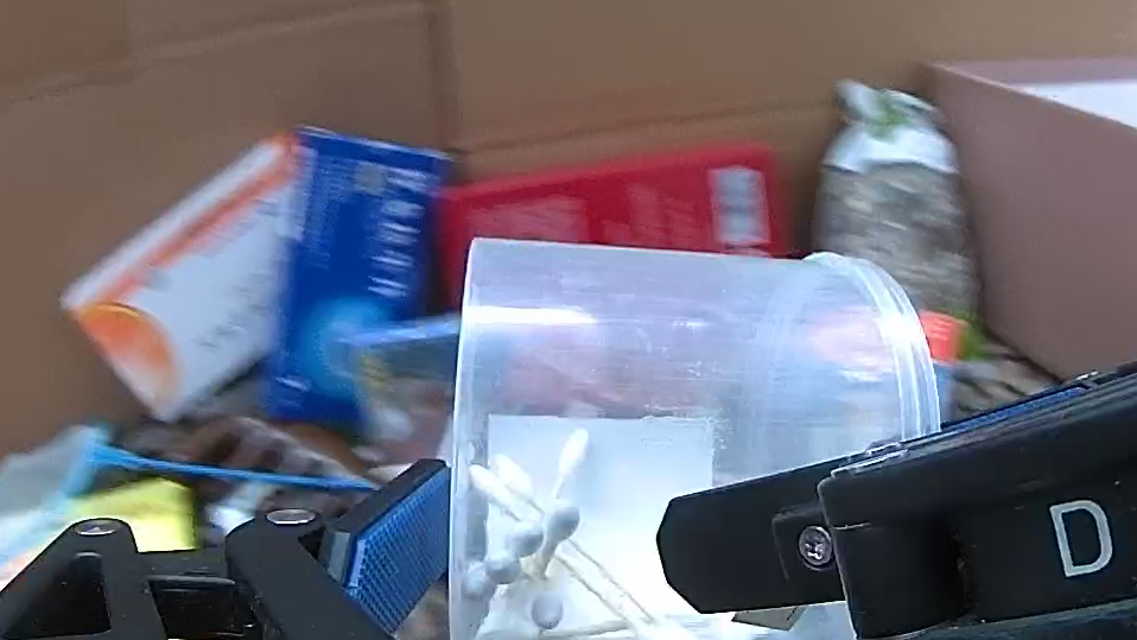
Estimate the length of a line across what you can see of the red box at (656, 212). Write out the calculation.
True size ≈ 13.9 cm
Edge pixels: (439, 246), (775, 194)
Size in pixels = √((775 - 439)² + (246 - 194)²) = 340 px
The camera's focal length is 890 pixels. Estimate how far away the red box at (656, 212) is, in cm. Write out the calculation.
Distance from the camera = focal length · true size / size in pixels = 890 · 13.9 / 340 = 36.4 cm
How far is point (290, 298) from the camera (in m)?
0.31
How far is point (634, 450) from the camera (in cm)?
12.7
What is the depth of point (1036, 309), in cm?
37.7
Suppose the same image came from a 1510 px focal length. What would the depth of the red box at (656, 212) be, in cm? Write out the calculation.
Distance from the camera = focal length · true size / size in pixels = 1510 · 13.9 / 340 = 61.7 cm
